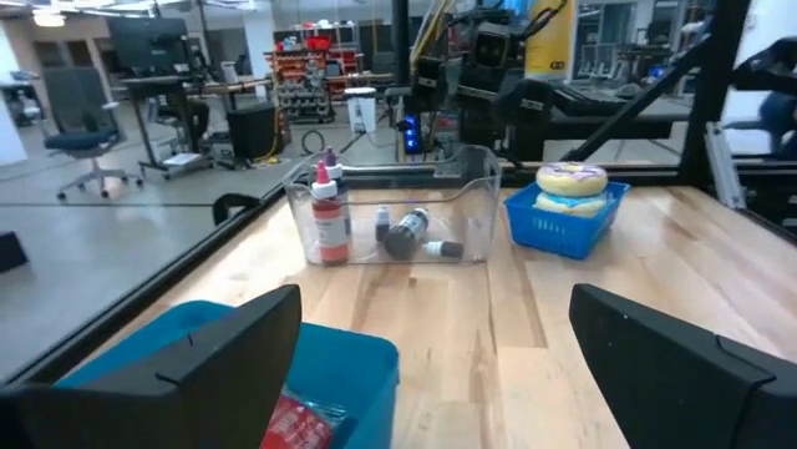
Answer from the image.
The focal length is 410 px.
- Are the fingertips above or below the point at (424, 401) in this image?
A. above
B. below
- A
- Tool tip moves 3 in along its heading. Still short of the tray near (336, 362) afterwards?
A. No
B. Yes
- B
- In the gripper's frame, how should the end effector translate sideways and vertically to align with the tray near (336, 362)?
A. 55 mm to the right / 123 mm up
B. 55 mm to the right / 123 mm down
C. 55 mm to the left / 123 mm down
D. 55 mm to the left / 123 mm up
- C
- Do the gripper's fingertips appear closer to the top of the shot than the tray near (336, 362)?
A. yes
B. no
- A
